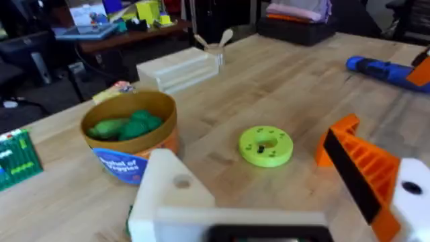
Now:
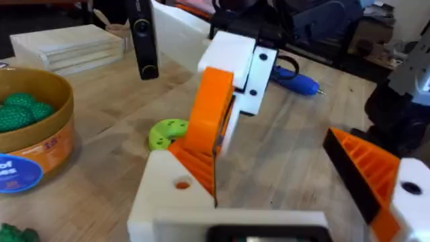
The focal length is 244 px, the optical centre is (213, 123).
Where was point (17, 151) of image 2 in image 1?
[139, 153]
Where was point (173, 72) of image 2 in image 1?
[263, 82]
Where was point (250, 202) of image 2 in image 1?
[345, 214]
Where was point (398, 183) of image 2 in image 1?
on the gripper
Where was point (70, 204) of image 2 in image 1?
hidden
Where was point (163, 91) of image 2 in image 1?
[254, 99]
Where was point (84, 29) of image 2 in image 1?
[187, 52]
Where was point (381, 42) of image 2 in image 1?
out of view
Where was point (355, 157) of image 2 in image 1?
on the gripper
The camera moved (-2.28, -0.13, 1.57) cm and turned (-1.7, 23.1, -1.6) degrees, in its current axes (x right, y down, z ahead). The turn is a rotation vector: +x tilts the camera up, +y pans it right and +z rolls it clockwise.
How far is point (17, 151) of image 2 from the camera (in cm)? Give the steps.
Match in image 1: (139, 153)
Lens distortion: small
Corrected for the turn = (139, 153) rotated by (1.7, -23.1, 1.6) degrees = (8, 148)
Parallax in x = 8 - 17 = -9 px, too small to triangulate
Depth by eye: about 25.0 cm
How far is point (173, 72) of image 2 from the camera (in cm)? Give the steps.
Match in image 1: (263, 82)
Lens distortion: small
Corrected for the turn = (263, 82) rotated by (1.7, -23.1, 1.6) degrees = (165, 75)
Parallax in x = 165 - 173 = -8 px, too small to triangulate
Depth by eye: about 61.4 cm
